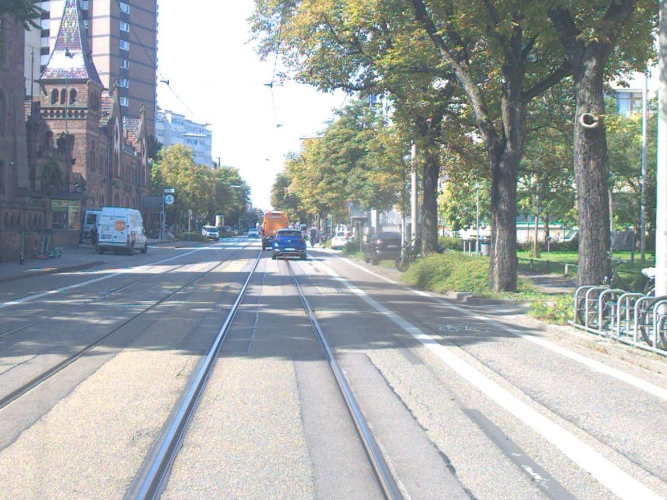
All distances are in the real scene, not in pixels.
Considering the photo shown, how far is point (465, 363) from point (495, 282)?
38.8ft

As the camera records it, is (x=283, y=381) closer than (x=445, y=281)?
Yes

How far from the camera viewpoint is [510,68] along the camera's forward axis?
74.0ft

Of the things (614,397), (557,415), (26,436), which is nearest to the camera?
(26,436)

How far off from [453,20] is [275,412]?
1708 cm

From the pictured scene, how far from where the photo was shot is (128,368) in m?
9.88

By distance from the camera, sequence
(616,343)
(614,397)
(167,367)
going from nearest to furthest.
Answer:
(614,397) < (167,367) < (616,343)

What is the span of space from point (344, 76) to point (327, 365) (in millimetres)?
20742

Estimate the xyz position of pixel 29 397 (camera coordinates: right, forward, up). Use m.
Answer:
(-2.67, 7.99, -1.24)

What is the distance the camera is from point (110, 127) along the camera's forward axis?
78.3m

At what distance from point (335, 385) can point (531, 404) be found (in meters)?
1.89

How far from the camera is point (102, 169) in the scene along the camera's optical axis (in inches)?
3001

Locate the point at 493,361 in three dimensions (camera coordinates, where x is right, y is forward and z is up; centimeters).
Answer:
(191, 1117, -128)

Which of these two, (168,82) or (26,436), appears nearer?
(26,436)

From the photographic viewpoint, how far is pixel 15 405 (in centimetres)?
773

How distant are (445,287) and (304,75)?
30.9 ft

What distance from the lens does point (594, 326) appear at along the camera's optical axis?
14863 mm

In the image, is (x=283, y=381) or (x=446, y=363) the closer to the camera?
(x=283, y=381)

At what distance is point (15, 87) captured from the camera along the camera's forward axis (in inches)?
1999

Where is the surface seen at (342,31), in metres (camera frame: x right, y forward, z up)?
(0.24, 26.30, 5.99)

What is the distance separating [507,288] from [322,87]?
34.6ft

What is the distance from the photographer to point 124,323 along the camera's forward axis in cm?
1447

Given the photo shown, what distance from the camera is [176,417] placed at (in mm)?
7321
